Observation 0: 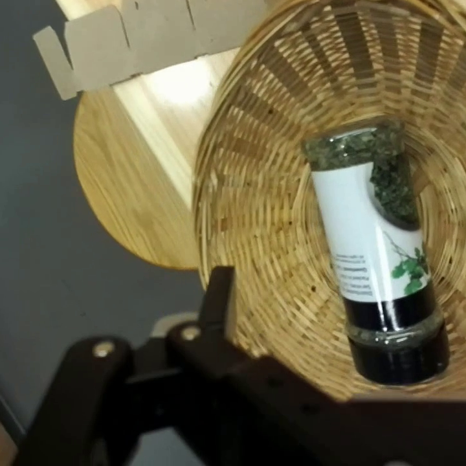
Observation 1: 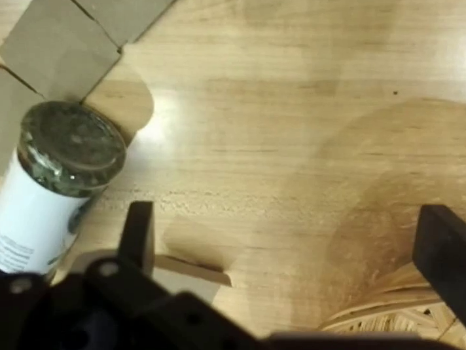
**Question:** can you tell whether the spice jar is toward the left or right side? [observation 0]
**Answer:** Right

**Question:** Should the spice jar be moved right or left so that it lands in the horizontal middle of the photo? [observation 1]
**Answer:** Right

